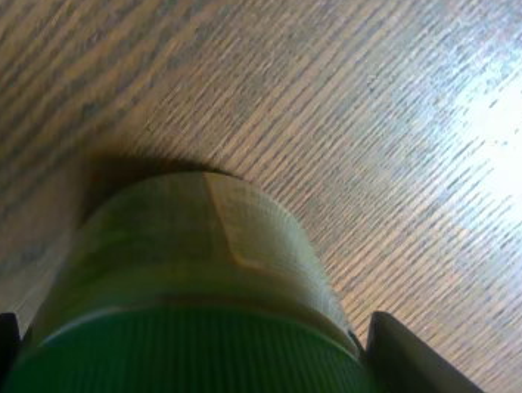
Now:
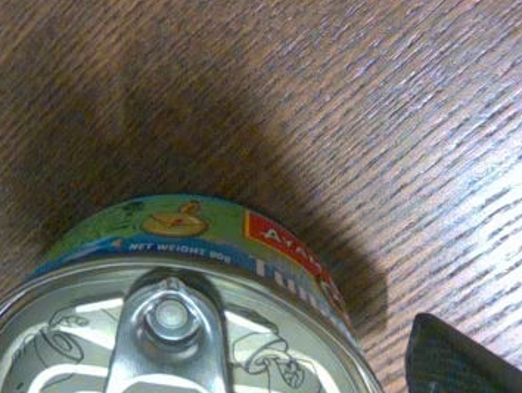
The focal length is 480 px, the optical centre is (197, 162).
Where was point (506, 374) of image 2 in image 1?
on the gripper
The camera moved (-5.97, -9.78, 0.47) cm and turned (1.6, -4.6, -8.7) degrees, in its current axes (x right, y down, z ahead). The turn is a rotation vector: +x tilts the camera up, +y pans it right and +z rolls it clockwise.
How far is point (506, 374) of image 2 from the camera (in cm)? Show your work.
In image 1: it moves with the camera, so can't triangulate
Depth ≈ 6.9 cm
